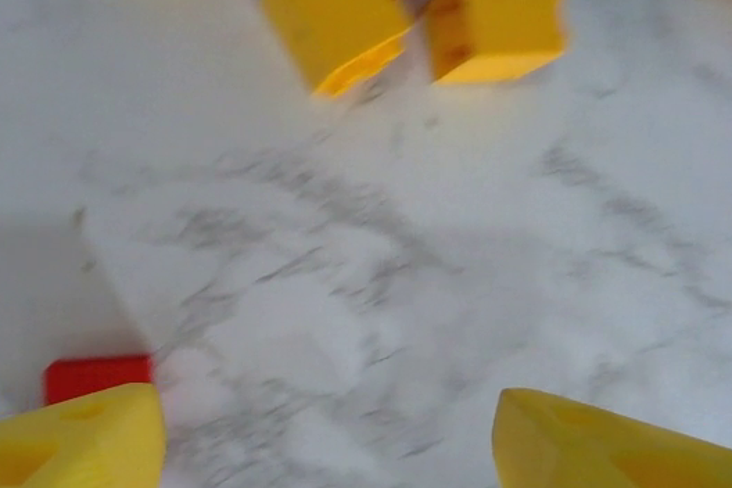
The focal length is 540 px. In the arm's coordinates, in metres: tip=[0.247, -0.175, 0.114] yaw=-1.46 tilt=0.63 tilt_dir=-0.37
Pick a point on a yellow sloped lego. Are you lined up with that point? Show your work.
Yellow sloped lego: at (494, 29)
Spot straight below the gripper: (239, 337)
Offset right in the image: about 0.082 m
Offset up in the image: about 0.109 m
Image right, in the arm's axes = (cos(yaw), sin(yaw)) = (cos(-1.46), sin(-1.46)) = (0.111, -0.994)
Image up, in the arm's axes = (-sin(yaw), cos(yaw)) = (0.994, 0.111)
Move = offset right * image right + offset up * image up = 0.082 * (0.111, -0.994) + 0.109 * (0.994, 0.111) = (0.117, -0.069) m
New position = tip + move = (0.247, -0.175) + (0.117, -0.069) = (0.364, -0.244) m
Distance to move = sqrt(0.117^2 + (-0.069)^2) = 0.136 m
Lined up (within 0.02 m)? 0.136 >= 0.02, so no
